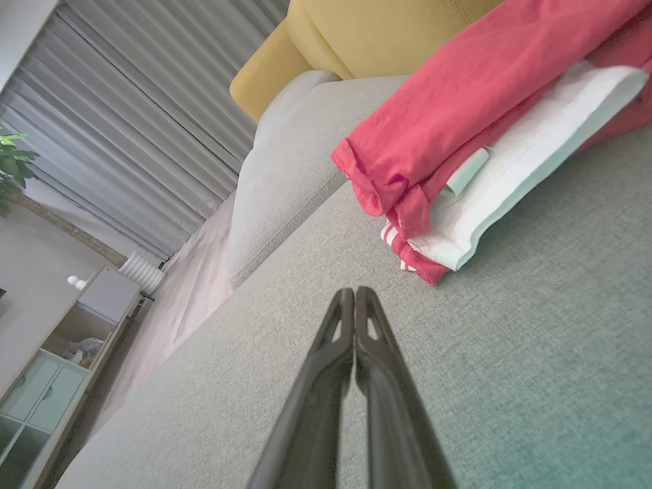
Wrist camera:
1. Would you say the point at 250,432 or the point at 512,409 is farther from the camera?
[a] the point at 512,409 [b] the point at 250,432
[b]
2. Roughly how far is the point at 177,232 from the point at 579,113 in the actual scene?
[a] 417 centimeters [b] 283 centimeters [c] 614 centimeters
[a]
3. Please report the distance between the lens and the point at 177,232.
[a] 105 centimeters [b] 391 centimeters [c] 253 centimeters [d] 163 centimeters
[b]
4. The point at 589,449 or the point at 123,302, which one's closer?
[a] the point at 589,449 [b] the point at 123,302
[a]
5. Tell me the distance between the camera and the point at 579,113.
[a] 10 centimeters [b] 15 centimeters
[b]
